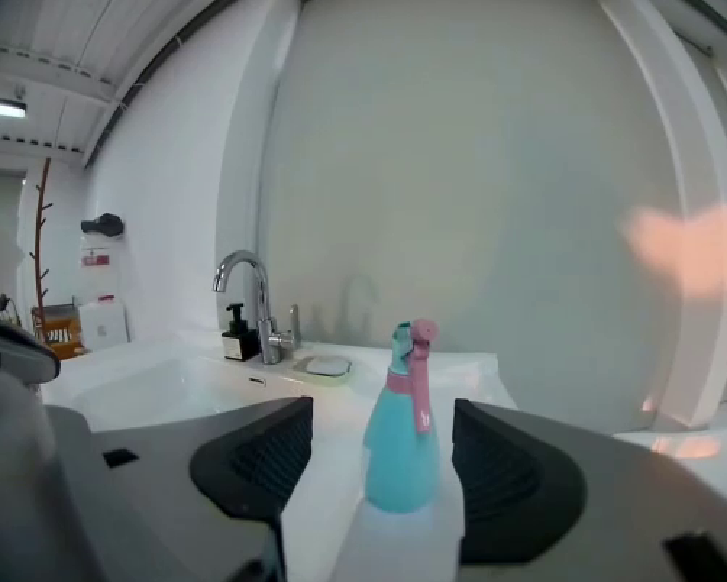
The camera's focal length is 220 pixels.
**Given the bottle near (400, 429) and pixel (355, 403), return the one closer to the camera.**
bottle near (400, 429)

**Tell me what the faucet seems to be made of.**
The faucet looks like shiny, chrome-finished metal.

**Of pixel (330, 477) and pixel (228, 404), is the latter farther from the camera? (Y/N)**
Y.

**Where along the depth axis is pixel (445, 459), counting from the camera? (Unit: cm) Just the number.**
23.3

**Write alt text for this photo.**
An open gripper is positioned around a blue and pink spray bottle beside a white sink.

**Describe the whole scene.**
A gripper's two dark-padded fingers are open on either side of a blue bottle with a pink trigger, which stands on a white surface. Behind it are a white sink with a curved faucet, a black pump dispenser and a small dish holding something pale. White walls and a large plain grey-beige panel surround the area, with a coat-stand-like pole in the background on the left.

